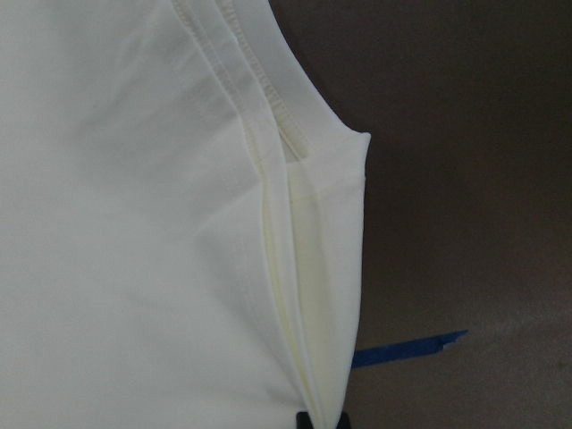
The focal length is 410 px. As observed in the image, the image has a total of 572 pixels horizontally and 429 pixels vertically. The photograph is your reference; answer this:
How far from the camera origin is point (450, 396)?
0.754ft

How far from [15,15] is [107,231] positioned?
0.134 metres

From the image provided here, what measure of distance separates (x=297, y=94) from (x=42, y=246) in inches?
7.24

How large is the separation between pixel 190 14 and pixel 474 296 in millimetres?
211

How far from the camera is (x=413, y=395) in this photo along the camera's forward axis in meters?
0.233

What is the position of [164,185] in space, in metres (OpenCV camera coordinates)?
(-0.071, -0.016, 0.238)

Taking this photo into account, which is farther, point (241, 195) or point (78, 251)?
point (78, 251)

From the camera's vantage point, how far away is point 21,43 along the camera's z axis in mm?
237

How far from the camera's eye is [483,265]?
0.217m

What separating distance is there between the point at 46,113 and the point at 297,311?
0.187m

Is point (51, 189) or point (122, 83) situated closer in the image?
point (122, 83)

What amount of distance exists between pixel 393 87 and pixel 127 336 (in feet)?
0.696

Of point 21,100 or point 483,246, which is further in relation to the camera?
point 21,100

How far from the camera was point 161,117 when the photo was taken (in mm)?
229

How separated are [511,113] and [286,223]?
0.124m

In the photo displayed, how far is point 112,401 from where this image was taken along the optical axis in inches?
10.15

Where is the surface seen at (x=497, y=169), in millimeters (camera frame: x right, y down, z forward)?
(106, -22, 209)

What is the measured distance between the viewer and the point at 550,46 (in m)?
0.196

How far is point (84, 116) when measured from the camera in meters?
0.238

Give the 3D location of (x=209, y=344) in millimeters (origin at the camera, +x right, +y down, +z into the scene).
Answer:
(-43, 74, 232)

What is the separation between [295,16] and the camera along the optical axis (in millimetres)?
212
